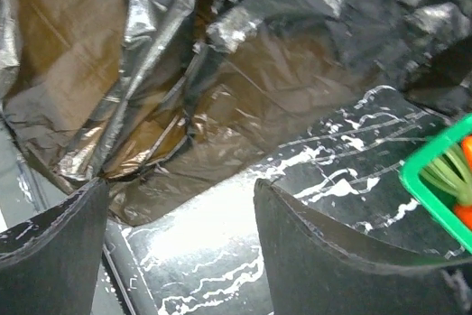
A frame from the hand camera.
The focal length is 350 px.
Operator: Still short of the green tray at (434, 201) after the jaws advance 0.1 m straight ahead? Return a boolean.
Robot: False
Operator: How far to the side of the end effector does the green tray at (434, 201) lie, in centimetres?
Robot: Right by 20.4 cm
